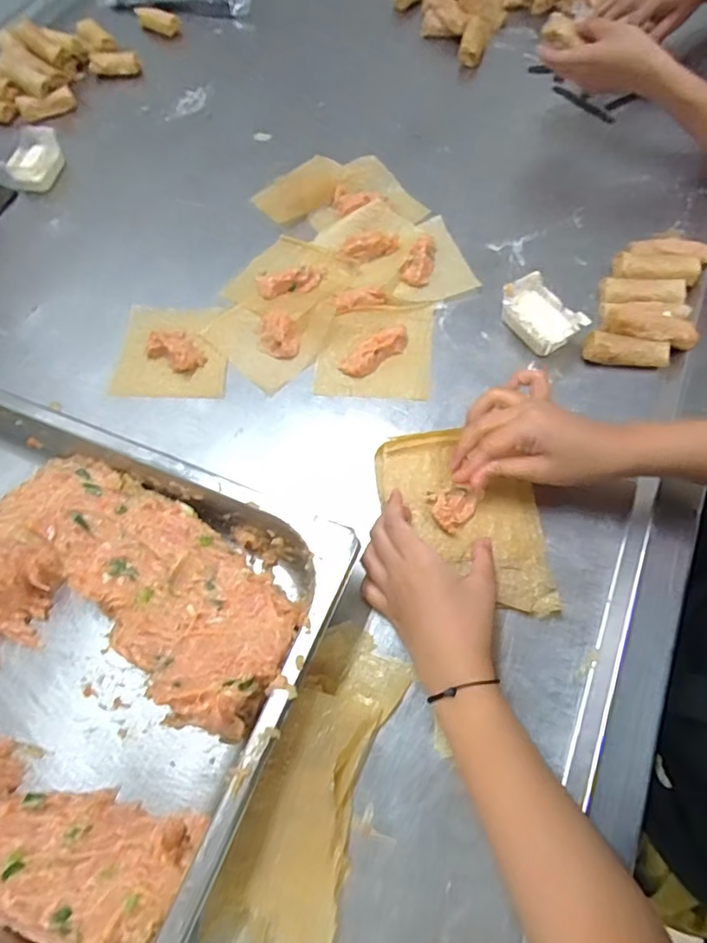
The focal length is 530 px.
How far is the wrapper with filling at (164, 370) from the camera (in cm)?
54.8
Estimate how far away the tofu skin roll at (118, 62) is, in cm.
77.2
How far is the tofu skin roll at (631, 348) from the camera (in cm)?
51.4
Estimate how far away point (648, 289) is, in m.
0.53
